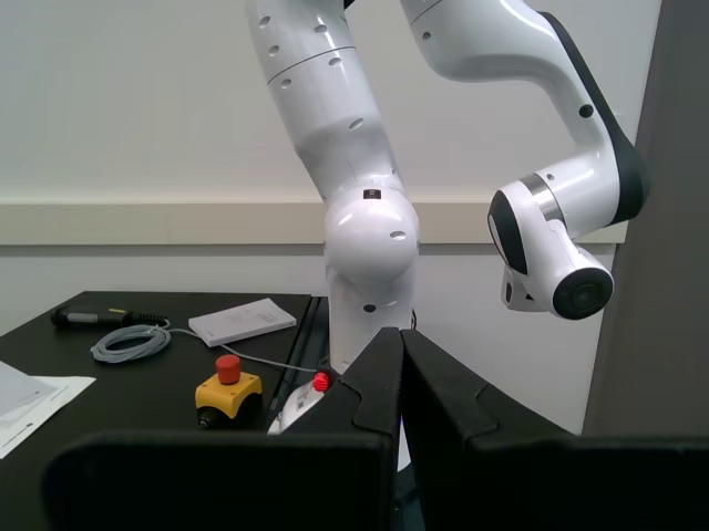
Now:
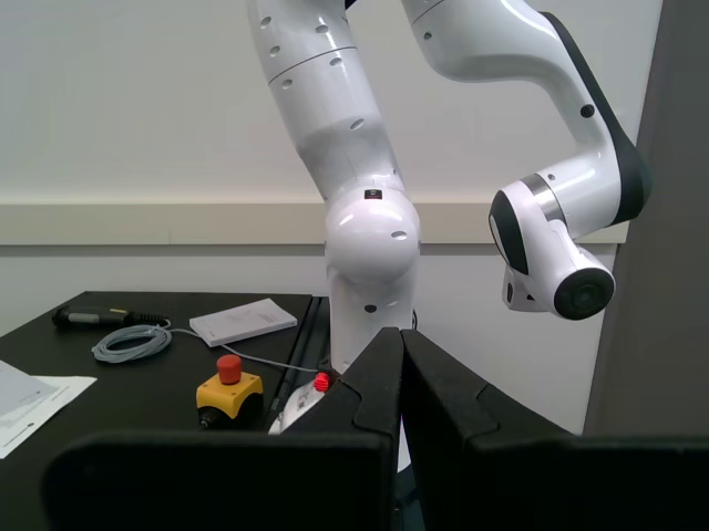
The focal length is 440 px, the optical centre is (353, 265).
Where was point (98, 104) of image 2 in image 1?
[68, 121]
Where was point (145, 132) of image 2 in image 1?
[119, 146]
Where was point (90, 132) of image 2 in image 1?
[61, 150]
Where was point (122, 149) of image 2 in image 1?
[95, 166]
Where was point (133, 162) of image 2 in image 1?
[108, 178]
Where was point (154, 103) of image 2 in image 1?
[126, 116]
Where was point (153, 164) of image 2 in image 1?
[128, 179]
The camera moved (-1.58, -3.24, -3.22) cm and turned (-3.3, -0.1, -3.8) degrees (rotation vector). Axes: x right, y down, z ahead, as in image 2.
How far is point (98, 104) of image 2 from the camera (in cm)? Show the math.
Same point in image 1: (68, 121)
Lens distortion: small
Without the rotation = (68, 121) rotated by (3.3, 0.1, 3.8) degrees = (74, 73)
Disparity in y = 73 − 104 = -31 px
Pixels from centre = 73 − 265 = -192 px
Depth = (focal length × move down − pixels from centre × move ahead) / disparity = (440 × (-3.24) − (-192) × (-3.22)) / (-31) = (-1425.6 − 618.24) / (-31) = -2043.84 / (-31) = 65.9 cm
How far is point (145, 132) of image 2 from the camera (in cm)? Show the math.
Same point in image 1: (119, 146)
Lens distortion: small
Without the rotation = (119, 146) rotated by (3.3, 0.1, 3.8) degrees = (125, 103)
Disparity in y = 103 − 132 = -29 px
Pixels from centre = 103 − 265 = -162 px
Depth = (focal length × move down − pixels from centre × move ahead) / disparity = (440 × (-3.24) − (-162) × (-3.22)) / (-29) = (-1425.6 − 521.64) / (-29) = -1947.24 / (-29) = 67.1 cm
